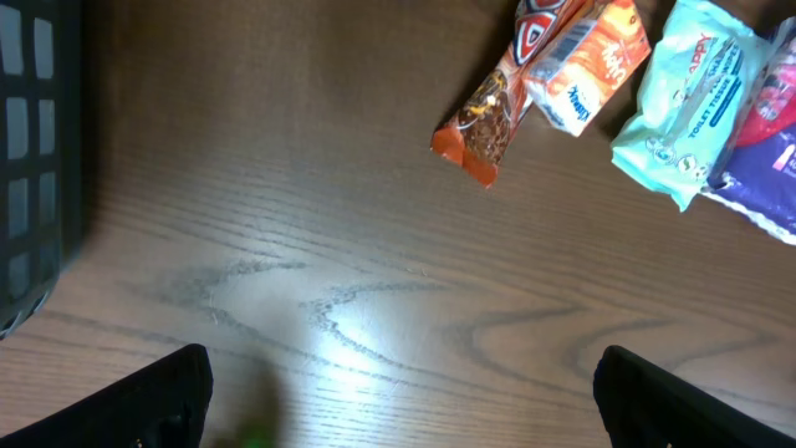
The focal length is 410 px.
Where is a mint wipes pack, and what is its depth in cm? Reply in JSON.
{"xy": [712, 54], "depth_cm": 24.8}
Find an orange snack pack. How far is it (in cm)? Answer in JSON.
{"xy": [585, 66], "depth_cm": 23.7}
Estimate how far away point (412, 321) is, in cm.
30.9
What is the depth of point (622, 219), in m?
0.312
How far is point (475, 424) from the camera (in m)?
0.341
